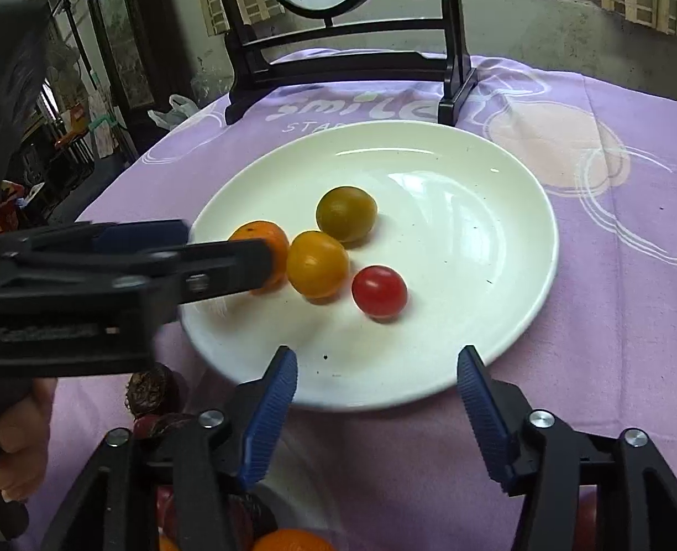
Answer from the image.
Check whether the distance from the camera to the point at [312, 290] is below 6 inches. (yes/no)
no
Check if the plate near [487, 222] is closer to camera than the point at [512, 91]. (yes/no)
yes
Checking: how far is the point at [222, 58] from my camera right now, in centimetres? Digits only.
122.6
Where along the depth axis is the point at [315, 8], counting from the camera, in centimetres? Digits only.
35.5
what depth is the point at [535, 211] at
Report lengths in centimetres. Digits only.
18.8
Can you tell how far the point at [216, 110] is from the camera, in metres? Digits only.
0.514
